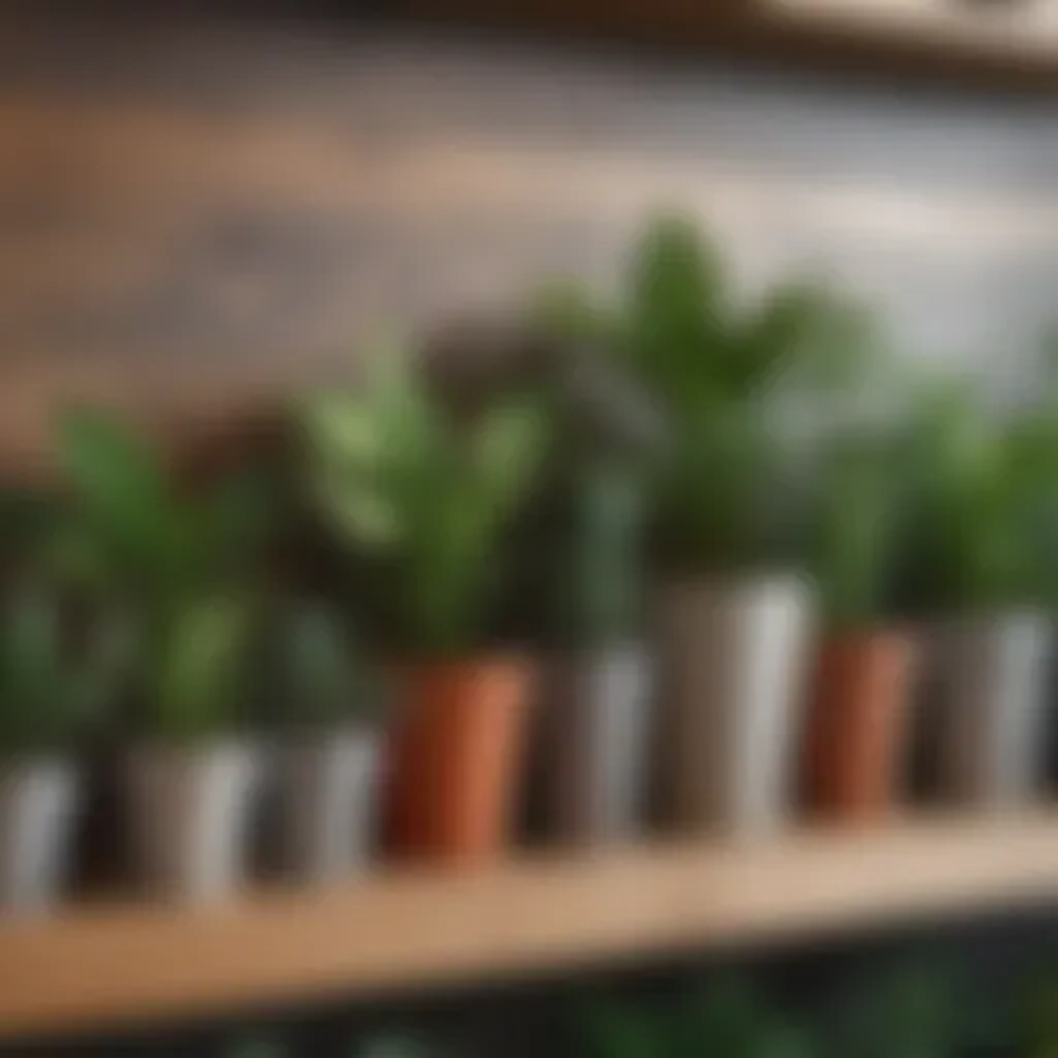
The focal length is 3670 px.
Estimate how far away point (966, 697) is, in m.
2.027
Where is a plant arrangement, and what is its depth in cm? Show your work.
Position in the image: (728, 519)
Edge pixels: (687, 226), (736, 829)
Size in pixels = sqrt((736 - 687)^2 + (829 - 226)^2) = 605 px
Real size: about 31.8 cm
Distance = focal length * real size / size in pixels = 3670 * 31.8 / 605 = 192.9 cm
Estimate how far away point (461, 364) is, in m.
1.984
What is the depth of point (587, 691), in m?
1.873
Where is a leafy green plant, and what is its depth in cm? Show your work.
Position in the image: (722, 387)
Edge pixels: (676, 218), (763, 561)
Size in pixels = sqrt((763 - 676)^2 + (561 - 218)^2) = 354 px
Real size: about 18.7 cm
Distance = focal length * real size / size in pixels = 3670 * 18.7 / 354 = 193.9 cm
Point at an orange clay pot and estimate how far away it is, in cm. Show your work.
Position in the image: (457, 757)
Edge pixels: (437, 858), (478, 660)
Size in pixels = sqrt((478 - 437)^2 + (858 - 660)^2) = 202 px
Real size: about 10.2 cm
Distance = focal length * real size / size in pixels = 3670 * 10.2 / 202 = 185.3 cm
